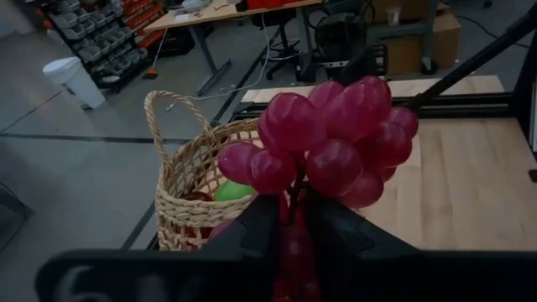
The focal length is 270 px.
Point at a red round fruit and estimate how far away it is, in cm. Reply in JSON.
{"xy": [332, 162], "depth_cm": 8.9}
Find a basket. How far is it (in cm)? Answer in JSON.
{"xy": [187, 217], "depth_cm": 33.5}
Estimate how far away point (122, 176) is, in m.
2.548
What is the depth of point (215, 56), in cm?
402.8
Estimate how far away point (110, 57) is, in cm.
420.4
